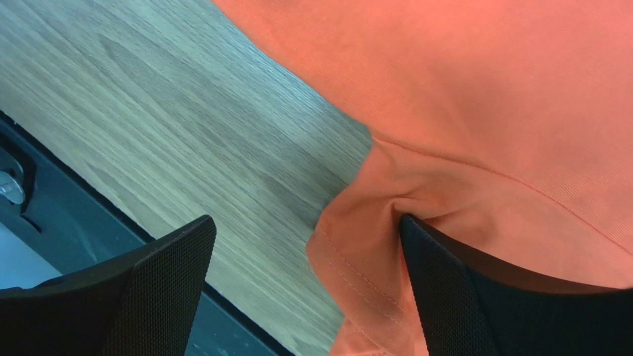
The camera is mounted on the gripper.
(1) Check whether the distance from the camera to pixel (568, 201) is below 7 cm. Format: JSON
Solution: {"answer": false}
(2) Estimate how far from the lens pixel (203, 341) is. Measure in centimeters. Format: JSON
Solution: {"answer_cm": 27.1}
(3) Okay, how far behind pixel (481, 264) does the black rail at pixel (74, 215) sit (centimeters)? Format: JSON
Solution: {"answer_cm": 17.6}
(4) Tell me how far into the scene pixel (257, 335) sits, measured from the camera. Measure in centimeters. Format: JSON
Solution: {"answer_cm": 24.5}
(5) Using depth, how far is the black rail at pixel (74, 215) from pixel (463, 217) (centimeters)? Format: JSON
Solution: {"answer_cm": 28.9}
